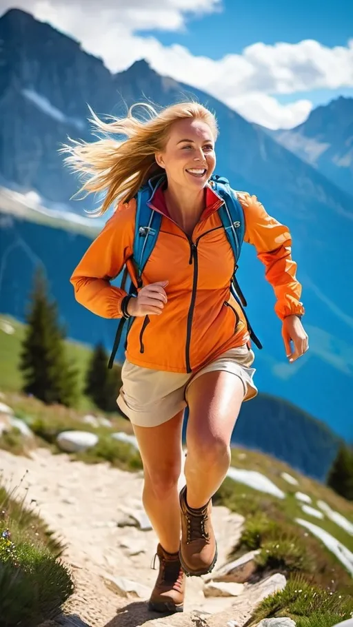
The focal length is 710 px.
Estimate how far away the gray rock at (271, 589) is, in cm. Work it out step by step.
Edge pixels: (255, 601), (286, 583)
Actual size ≈ 25.1 cm
Apparent size = √((286 − 255)² + (601 − 583)²) = 36 px
Distance = focal length × actual size / apparent size = 710 × 25.1 / 36 = 495.0 cm
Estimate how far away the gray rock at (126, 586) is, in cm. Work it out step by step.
Edge pixels: (103, 579), (150, 595)
Actual size ≈ 38.6 cm
Apparent size = √((150 − 103)² + (595 − 579)²) = 50 px
Distance = focal length × actual size / apparent size = 710 × 38.6 / 50 = 548.1 cm
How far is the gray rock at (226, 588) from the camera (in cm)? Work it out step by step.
Edge pixels: (203, 588), (244, 588)
Actual size ≈ 33.3 cm
Apparent size = 244 − 203 = 41 px
Distance = focal length × actual size / apparent size = 710 × 33.3 / 41 = 576.7 cm
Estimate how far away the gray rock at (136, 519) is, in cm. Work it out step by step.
Edge pixels: (117, 521), (152, 527)
Actual size ≈ 39.4 cm
Apparent size = √((152 − 117)² + (527 − 521)²) = 36 px
Distance = focal length × actual size / apparent size = 710 × 39.4 / 36 = 777.1 cm
